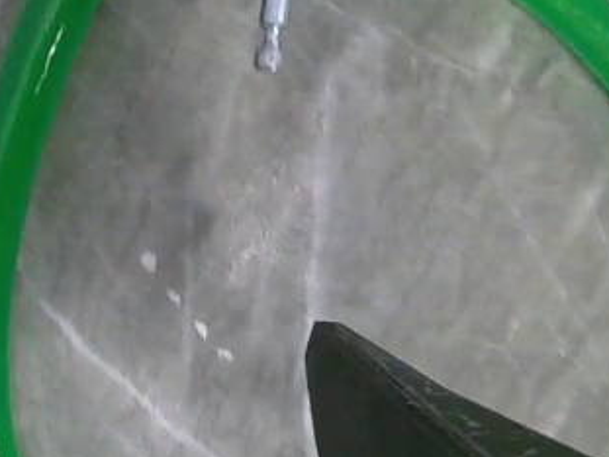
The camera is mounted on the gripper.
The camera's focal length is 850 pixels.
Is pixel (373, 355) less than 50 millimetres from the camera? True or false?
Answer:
False.
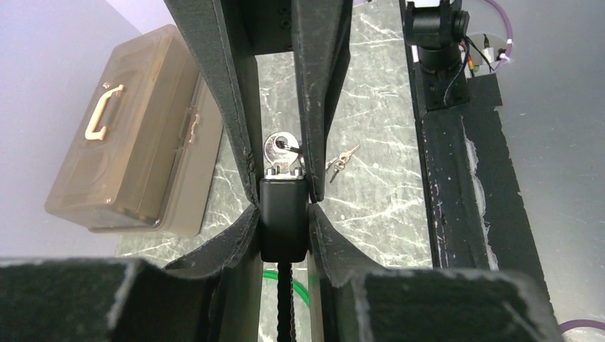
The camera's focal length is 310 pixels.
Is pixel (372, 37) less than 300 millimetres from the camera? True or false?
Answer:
False.
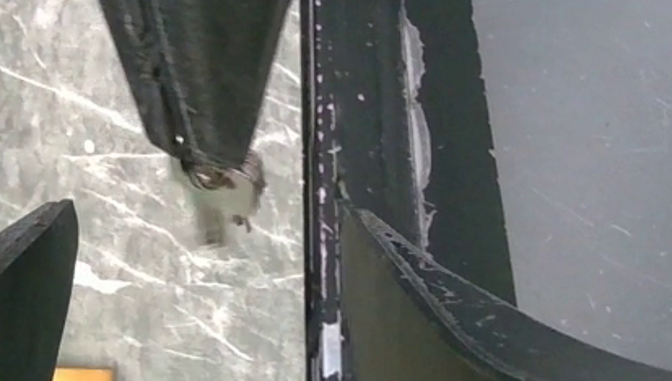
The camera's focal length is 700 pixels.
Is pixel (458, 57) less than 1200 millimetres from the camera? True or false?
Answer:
True.
